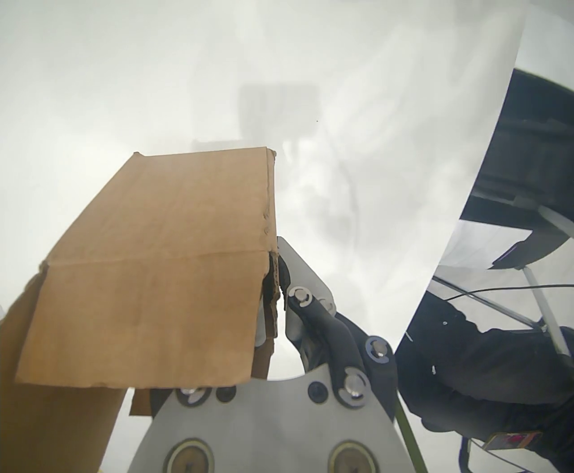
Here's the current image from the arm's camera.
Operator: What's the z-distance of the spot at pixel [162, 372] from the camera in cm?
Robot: 5.2 centimeters
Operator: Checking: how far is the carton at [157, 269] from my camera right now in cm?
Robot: 6.6 centimeters
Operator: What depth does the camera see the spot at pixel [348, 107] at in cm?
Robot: 18.4 centimeters
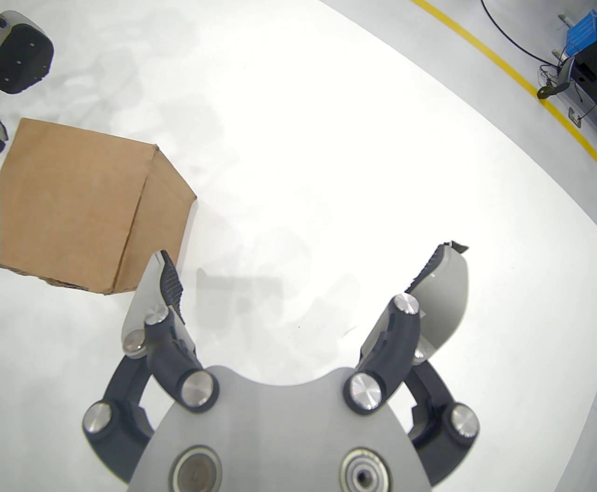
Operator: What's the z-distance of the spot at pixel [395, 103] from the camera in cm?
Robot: 23.5 centimeters
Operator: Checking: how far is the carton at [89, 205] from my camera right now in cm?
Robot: 11.1 centimeters
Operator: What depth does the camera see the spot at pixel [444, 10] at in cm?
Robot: 122.1 centimeters
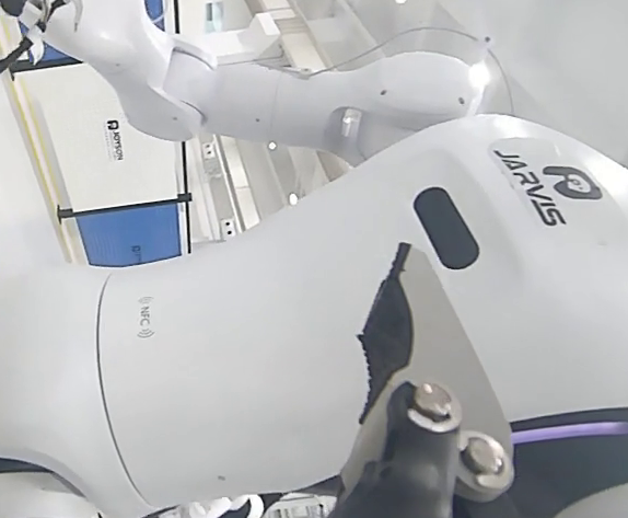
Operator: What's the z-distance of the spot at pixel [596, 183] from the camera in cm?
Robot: 39.3 centimeters
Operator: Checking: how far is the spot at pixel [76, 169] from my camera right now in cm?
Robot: 353.3 centimeters
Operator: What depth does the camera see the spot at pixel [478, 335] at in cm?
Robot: 34.9 centimeters
